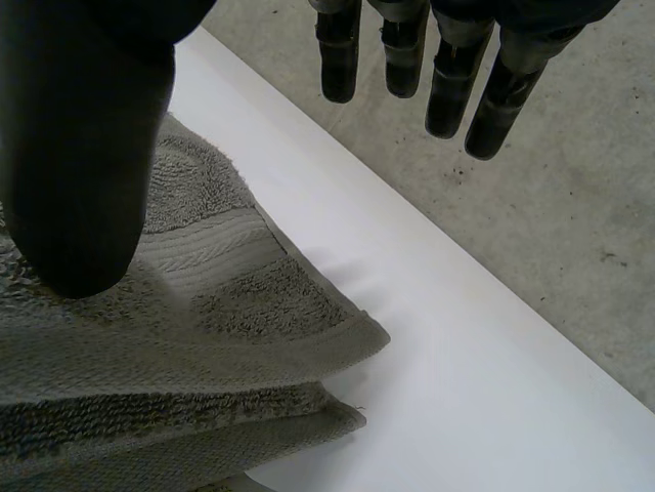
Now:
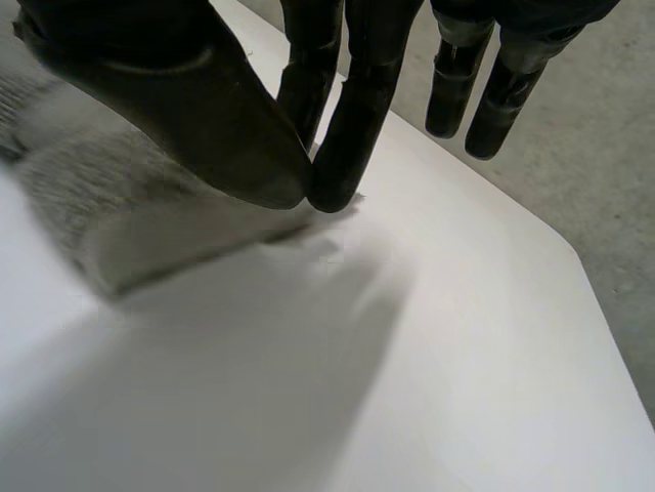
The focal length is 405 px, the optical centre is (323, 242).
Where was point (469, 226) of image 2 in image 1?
[598, 475]
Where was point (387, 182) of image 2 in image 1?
[484, 403]
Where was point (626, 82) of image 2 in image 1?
out of view
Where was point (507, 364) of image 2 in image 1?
out of view
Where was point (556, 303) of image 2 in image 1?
out of view
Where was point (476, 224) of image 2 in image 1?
[606, 469]
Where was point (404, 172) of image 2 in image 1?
[503, 374]
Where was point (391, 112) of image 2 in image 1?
[477, 263]
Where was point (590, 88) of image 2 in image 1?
out of view
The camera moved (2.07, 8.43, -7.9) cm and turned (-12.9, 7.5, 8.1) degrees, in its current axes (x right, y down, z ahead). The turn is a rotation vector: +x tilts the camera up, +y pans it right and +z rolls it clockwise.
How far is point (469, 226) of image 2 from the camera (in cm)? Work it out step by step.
Same point in image 1: (598, 475)
Lens distortion: small
Without the rotation = (598, 475) rotated by (12.9, -7.5, -8.1) degrees = (527, 324)
Parallax in y = 324 - 226 = 98 px
Pixels from centre = 324 - 242 = 82 px
Depth = (focal length * move down - pixels from centre * move ahead) / parallax = (405 * 8.43 - 82 * (-7.9)) / 98 = (3414.15 - (-647.8)) / 98 = 4061.95 / 98 = 41.4 cm
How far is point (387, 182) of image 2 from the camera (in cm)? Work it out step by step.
Same point in image 1: (484, 403)
Lens distortion: small
Without the rotation = (484, 403) rotated by (12.9, -7.5, -8.1) degrees = (431, 282)
Parallax in y = 282 - 182 = 100 px
Pixels from centre = 282 - 242 = 40 px
Depth = (focal length * move down - pixels from centre * move ahead) / parallax = (405 * 8.43 - 40 * (-7.9)) / 100 = (3414.15 - (-316)) / 100 = 3730.15 / 100 = 37.3 cm
